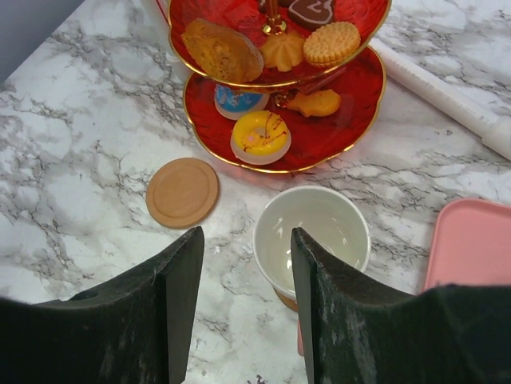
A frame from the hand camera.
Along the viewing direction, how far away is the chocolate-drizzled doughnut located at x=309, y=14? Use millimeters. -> roughly 287 millimeters
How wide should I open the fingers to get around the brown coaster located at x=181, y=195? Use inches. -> roughly 3.5 inches
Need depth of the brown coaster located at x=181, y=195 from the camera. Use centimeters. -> roughly 36.8 centimeters
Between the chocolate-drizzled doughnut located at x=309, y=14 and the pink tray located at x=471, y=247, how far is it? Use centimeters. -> roughly 26.8 centimeters
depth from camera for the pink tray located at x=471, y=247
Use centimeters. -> roughly 29.7 centimeters
